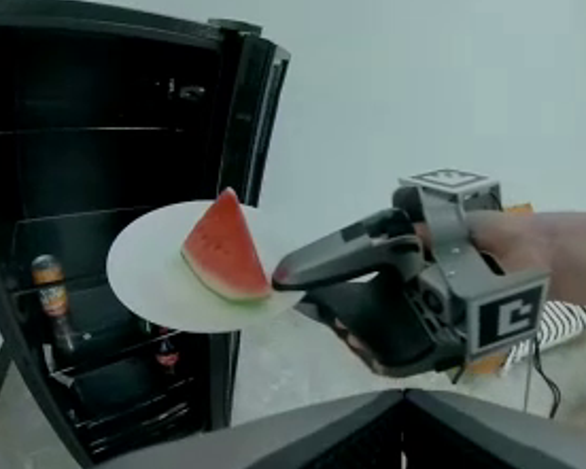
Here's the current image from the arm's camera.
> Any idea how far the spot at pixel (508, 183) is from the spot at pixel (247, 402)?
a) 1.53m
b) 0.29m
c) 0.50m
d) 0.88m
a)
> Find the depth of the spot at pixel (362, 155).
a) 2.12m
b) 3.71m
c) 1.21m
d) 6.51m
c)
> What's the camera depth reading for the spot at pixel (173, 433)?
a) 0.40m
b) 0.85m
b)
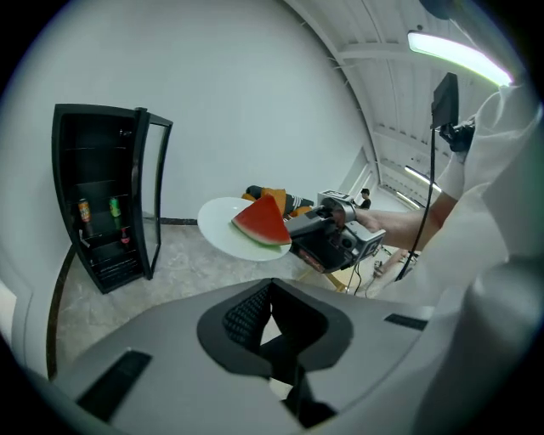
> Any idea how far the spot at pixel (338, 164) is from the spot at pixel (360, 135)?
a) 0.19m
b) 0.33m
c) 0.55m
d) 0.94m
d)
> Find the depth of the spot at pixel (283, 122).
a) 1.25m
b) 0.44m
c) 0.74m
d) 2.11m
a)
> What's the camera depth reading for the spot at pixel (231, 262)?
a) 1.88m
b) 0.50m
c) 0.78m
d) 1.21m
d)
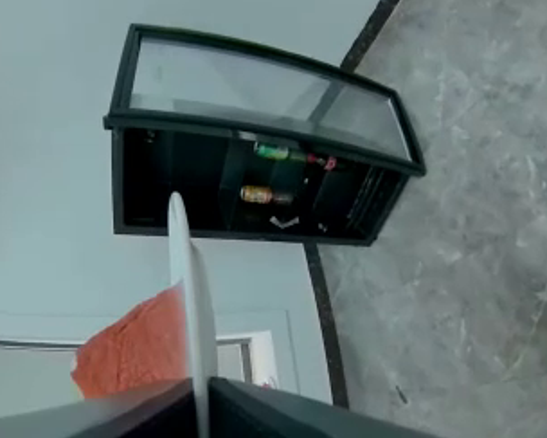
> Any idea how far the spot at pixel (285, 219) is from the spot at pixel (4, 363)?
a) 1.42m
b) 0.87m
a)
> Find the depth of the spot at pixel (11, 350).
a) 0.22m
b) 0.12m
c) 0.42m
d) 0.79m
d)
> What's the camera depth reading for the spot at pixel (357, 258)?
a) 0.65m
b) 1.27m
b)
